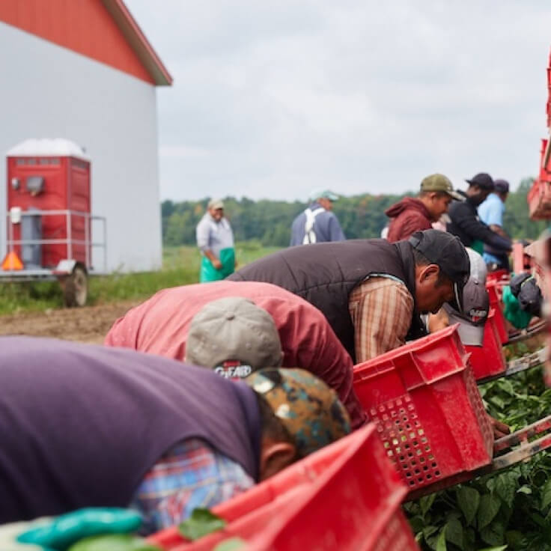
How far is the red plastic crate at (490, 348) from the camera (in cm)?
540.2
